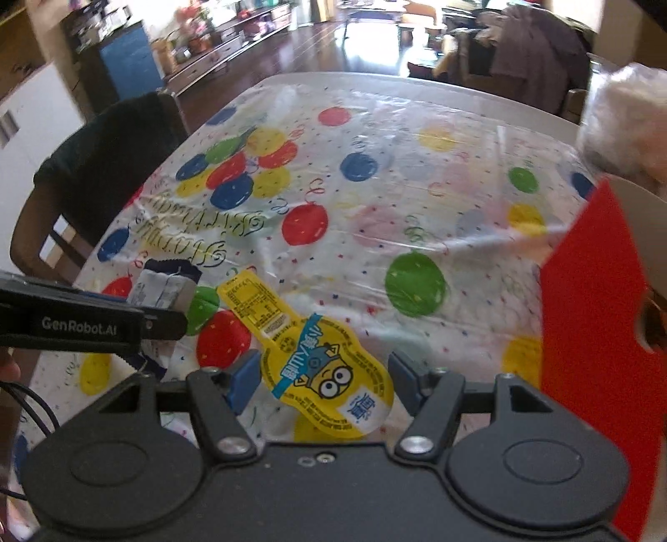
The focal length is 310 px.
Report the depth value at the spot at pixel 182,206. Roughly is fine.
28 centimetres
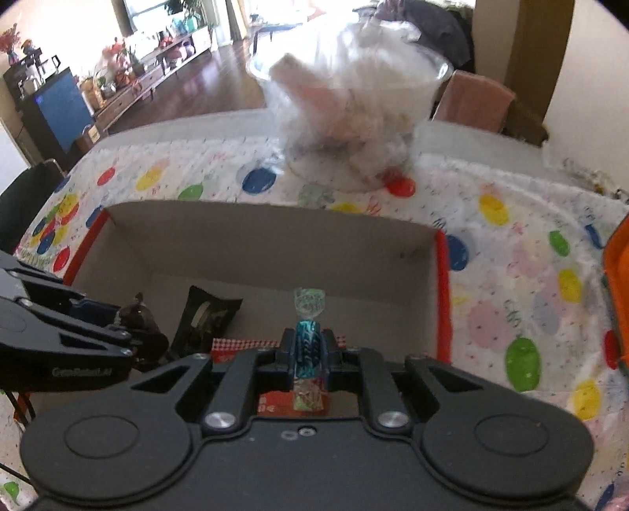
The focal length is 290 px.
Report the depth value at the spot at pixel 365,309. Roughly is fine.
26 centimetres
